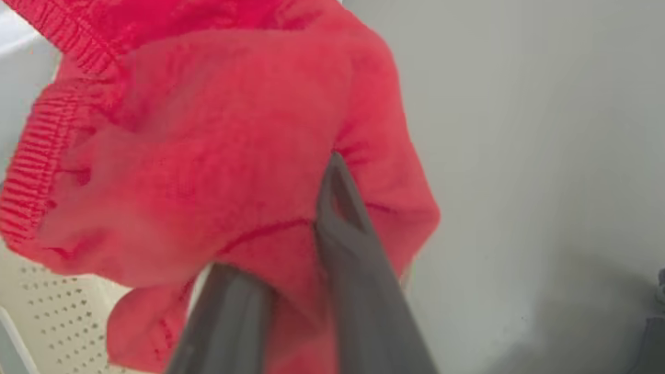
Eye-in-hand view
How much distance lies between the point at (485, 265) and the point at (651, 187), point to point? I need it in mm.
239
From the viewpoint of this shot, is the point at (594, 291) under 1000 mm away? Write 1 for yes and 0 for no.
1
Q: distance between the point at (438, 135) and the point at (594, 291)? I need it in mm.
250
Could you tell me how far apart the point at (484, 90) and the point at (482, 336) really are? I need it in mm.
285
Would you say the point at (484, 90) lies more than 200 mm from where the camera is? Write 1 for yes and 0 for no.
1
What's the depth of the point at (442, 286) in this frame? I need it in mm.
523
How far into the scene is the point at (651, 187), counting from the camera? I need it in mm.
574
